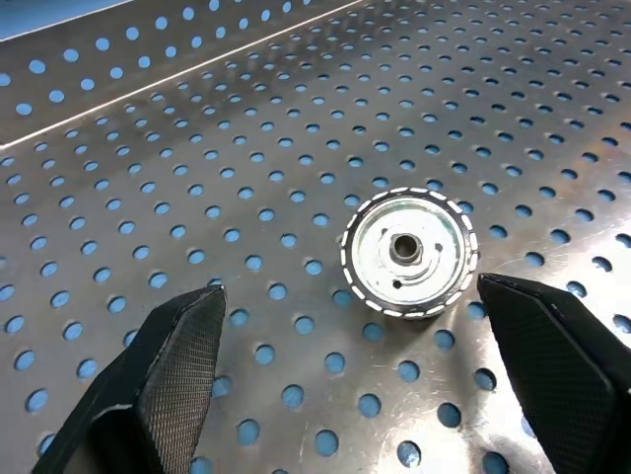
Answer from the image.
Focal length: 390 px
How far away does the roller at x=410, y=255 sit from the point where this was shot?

Approximately 12cm

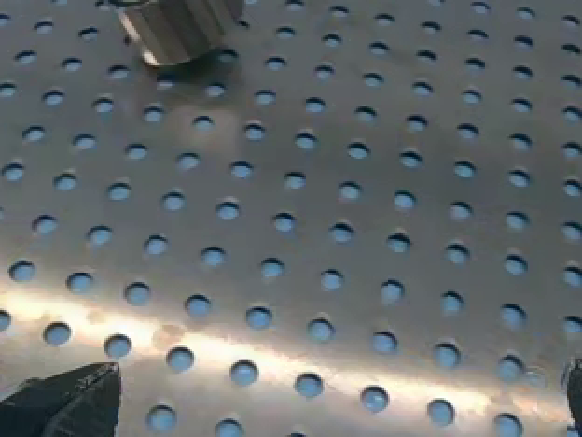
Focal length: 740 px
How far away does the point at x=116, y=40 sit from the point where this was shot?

Approximately 26cm

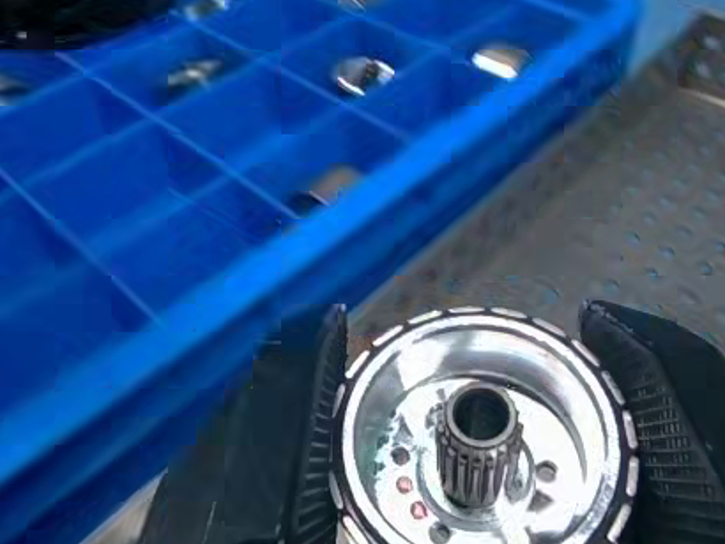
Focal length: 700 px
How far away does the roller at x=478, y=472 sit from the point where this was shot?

Approximately 8cm

